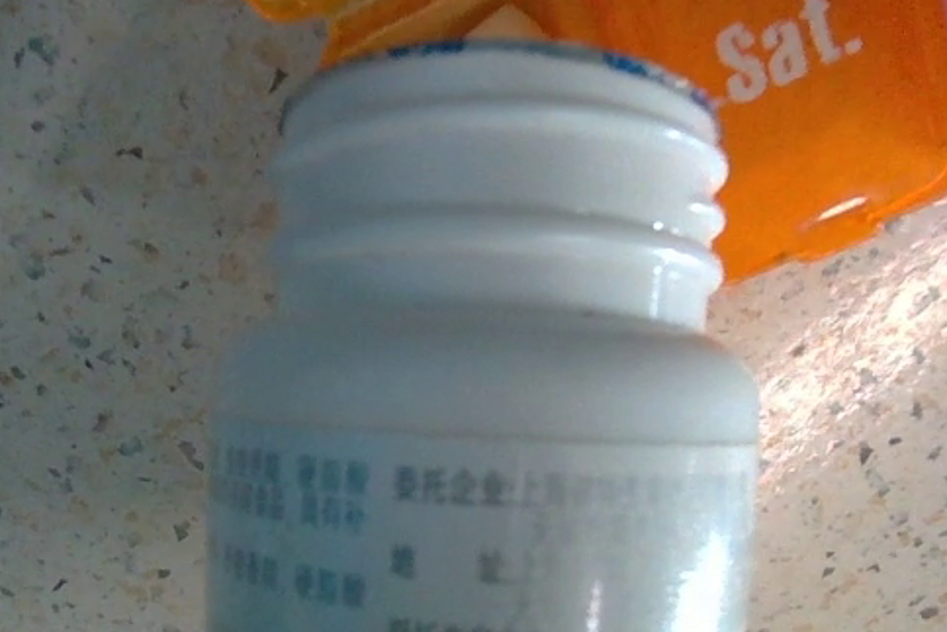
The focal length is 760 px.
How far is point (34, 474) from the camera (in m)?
0.117
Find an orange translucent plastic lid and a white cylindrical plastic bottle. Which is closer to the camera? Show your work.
Orange translucent plastic lid: at (822, 59), depth ≈ 7.1 cm
White cylindrical plastic bottle: at (482, 456), depth ≈ 4.8 cm
Depths: 4.8 < 7.1
Closer: white cylindrical plastic bottle
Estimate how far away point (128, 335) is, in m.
0.108
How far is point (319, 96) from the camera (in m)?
0.056
